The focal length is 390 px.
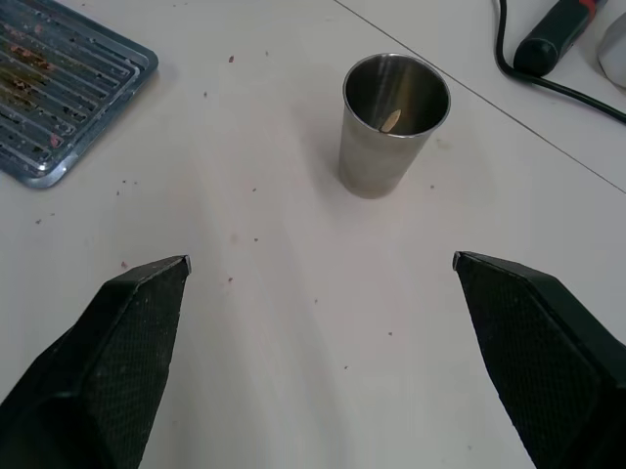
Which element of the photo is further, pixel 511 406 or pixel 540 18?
pixel 540 18

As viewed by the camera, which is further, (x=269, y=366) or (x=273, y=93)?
(x=273, y=93)

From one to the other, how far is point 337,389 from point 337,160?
0.17 meters

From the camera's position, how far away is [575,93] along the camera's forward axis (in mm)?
327

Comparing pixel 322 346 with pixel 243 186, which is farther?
pixel 243 186

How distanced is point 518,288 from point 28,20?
0.42 meters

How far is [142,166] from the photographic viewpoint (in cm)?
29.6

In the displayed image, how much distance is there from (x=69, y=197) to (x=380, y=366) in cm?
24.9

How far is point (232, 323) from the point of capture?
24.9 cm

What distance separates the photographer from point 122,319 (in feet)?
0.22

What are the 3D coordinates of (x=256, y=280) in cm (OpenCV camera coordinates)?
(-3.3, 3.3, 26.0)

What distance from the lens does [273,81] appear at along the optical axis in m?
0.33

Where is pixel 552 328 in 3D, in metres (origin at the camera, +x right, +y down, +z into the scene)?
(0.042, 0.017, 0.065)

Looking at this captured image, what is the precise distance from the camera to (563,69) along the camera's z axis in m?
0.35

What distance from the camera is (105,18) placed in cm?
35.0

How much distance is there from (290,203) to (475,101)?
18.6 centimetres

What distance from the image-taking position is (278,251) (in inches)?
10.61

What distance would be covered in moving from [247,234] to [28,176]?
0.526ft

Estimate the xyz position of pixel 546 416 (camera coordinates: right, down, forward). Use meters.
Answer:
(0.042, 0.032, 0.067)

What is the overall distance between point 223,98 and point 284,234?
0.13 meters

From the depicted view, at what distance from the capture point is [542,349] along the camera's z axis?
0.07 metres

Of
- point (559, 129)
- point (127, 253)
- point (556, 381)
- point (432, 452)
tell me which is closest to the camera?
point (556, 381)

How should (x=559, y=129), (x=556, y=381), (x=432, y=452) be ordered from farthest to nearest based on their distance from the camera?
(x=559, y=129) → (x=432, y=452) → (x=556, y=381)
